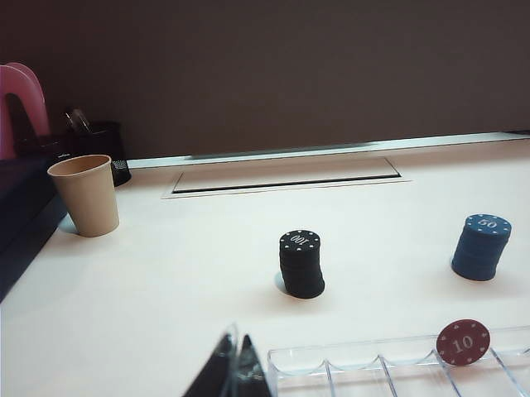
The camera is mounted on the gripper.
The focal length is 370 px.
What's the lateral misalignment of the chip @ x=462, y=342 relative to the jaws?
A: 5.6 in to the left
B: 5.6 in to the right
Answer: B: 5.6 in to the right
How far apart are the fingertips and the paper cup?
A: 6.3 in
B: 16.8 in
C: 10.2 in
Answer: B: 16.8 in
How far ahead, along the approach direction, is the chip @ x=462, y=342 from the gripper fingers?
A: 4.7 in
B: 9.1 in
C: 33.7 in
D: 17.5 in
Answer: A: 4.7 in
